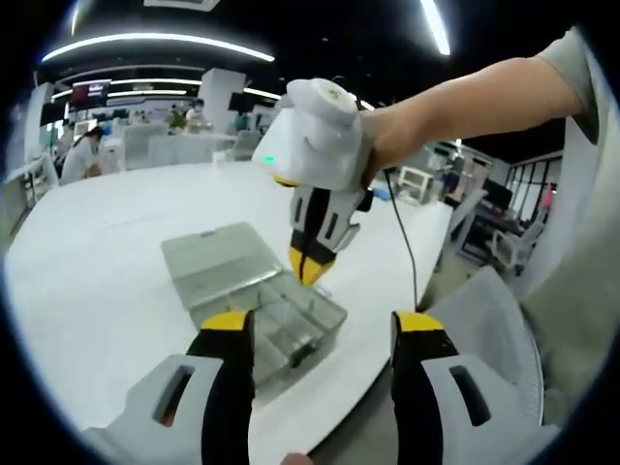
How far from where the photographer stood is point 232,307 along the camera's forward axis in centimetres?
23.9

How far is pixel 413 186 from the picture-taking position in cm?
123.3

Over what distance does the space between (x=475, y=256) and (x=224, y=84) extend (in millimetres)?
5800

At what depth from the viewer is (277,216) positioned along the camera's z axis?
0.584m

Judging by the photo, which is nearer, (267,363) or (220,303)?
(267,363)

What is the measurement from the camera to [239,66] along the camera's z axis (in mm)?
3465

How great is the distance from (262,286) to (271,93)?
4919 millimetres

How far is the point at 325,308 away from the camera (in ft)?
0.854

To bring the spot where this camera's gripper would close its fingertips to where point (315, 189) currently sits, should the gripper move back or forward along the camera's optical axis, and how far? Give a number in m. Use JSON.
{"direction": "forward", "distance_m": 0.076}

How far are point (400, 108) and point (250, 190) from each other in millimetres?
661

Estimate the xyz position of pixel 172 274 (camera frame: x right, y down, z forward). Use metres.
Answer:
(-0.195, 0.066, 0.219)

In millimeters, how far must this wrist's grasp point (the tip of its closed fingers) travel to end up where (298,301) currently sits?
176

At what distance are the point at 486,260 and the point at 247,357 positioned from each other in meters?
3.221

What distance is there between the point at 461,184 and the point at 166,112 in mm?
7532

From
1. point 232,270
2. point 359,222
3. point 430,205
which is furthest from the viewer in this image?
point 430,205

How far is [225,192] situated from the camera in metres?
0.673

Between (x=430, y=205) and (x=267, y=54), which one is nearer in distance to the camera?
(x=430, y=205)

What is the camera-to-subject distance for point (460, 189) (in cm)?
441.1

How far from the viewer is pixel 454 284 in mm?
1782

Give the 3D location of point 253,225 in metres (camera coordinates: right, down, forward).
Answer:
(-0.166, 0.000, 0.505)

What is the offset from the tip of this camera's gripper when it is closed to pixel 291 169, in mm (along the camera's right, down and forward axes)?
(-15, -86, 2)

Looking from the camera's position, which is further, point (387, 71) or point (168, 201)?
point (387, 71)

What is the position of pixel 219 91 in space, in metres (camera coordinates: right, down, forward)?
(-2.209, -2.970, 3.463)

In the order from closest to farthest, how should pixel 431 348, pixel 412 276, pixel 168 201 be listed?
pixel 431 348 < pixel 412 276 < pixel 168 201

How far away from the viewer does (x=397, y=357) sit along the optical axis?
6.9 centimetres

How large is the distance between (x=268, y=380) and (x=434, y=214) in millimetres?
1182

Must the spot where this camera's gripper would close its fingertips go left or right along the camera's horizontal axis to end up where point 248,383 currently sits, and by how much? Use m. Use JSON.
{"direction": "left", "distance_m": 0.026}
